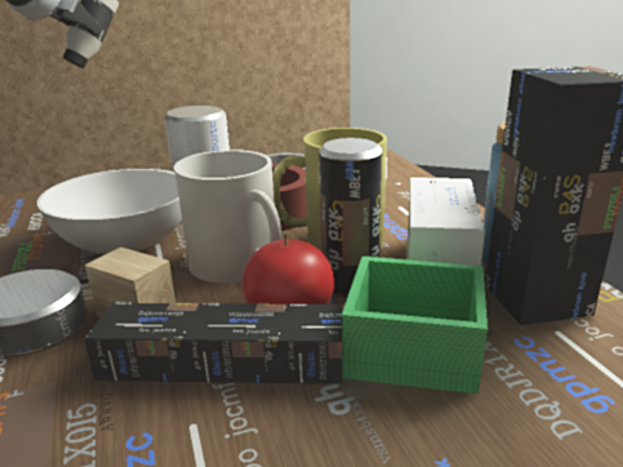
closer to camera (the can located at <25, 312> vs the spot at <375, 136>) = the can located at <25, 312>
closer to camera (the block located at <129, 279> vs the spot at <263, 223>) = the block located at <129, 279>
closer to camera (the box located at <218, 343> vs the spot at <388, 461>) = the spot at <388, 461>
closer to camera (the spot at <317, 292> vs the spot at <458, 186>) = the spot at <317, 292>
closer to camera (the spot at <499, 34> vs the spot at <223, 364>) = the spot at <223, 364>
